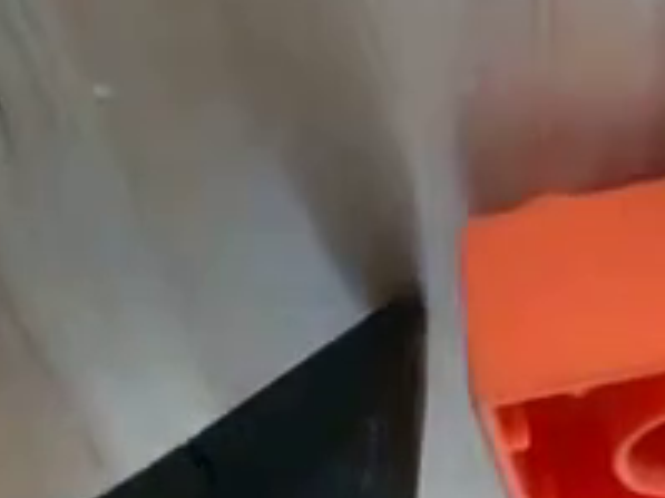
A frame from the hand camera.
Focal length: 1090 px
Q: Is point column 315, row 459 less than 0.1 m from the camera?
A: yes
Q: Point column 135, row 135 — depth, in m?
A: 0.095 m
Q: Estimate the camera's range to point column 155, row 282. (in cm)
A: 10.7 cm
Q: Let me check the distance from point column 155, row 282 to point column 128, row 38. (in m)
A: 0.027 m
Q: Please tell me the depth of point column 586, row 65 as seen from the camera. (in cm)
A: 8.9 cm
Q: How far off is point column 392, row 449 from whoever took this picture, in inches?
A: 3.6 in
